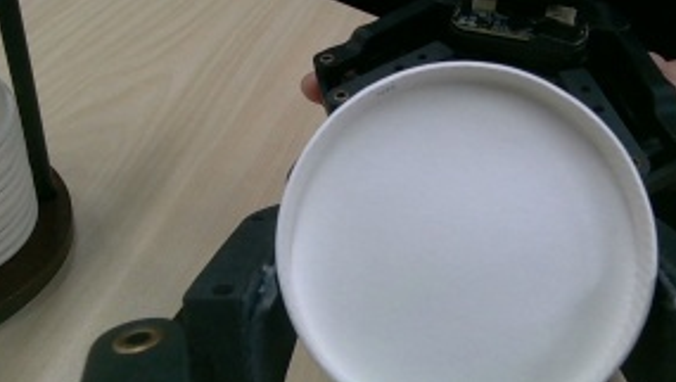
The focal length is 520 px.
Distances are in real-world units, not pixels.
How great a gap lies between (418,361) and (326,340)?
0.045 feet

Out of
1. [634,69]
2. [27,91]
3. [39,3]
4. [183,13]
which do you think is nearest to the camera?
[634,69]

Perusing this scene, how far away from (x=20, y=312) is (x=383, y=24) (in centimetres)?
17.1

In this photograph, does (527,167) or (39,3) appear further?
(39,3)

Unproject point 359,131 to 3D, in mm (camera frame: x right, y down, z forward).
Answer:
(3, -9, 77)

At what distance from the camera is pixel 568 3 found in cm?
16.9

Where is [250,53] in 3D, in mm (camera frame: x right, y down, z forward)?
(-60, -96, 371)

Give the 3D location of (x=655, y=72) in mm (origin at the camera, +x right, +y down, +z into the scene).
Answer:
(102, -38, 155)

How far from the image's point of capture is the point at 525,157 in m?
0.074

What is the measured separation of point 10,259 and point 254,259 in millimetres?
167

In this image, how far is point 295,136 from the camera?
0.319 m

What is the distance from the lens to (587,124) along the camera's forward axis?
2.80 inches

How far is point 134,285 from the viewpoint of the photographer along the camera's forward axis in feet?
0.727

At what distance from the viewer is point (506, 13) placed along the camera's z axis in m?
0.181

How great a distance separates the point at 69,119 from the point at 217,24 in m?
0.143

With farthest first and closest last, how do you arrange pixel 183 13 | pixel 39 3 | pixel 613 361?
pixel 183 13, pixel 39 3, pixel 613 361

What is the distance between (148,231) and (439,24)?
157mm

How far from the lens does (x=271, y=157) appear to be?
300 mm

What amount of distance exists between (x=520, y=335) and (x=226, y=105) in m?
0.278

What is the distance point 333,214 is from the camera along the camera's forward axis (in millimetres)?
77

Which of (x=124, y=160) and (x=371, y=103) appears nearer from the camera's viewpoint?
(x=371, y=103)

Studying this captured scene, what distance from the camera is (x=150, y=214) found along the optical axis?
0.821 feet

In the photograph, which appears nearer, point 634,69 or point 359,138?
point 359,138
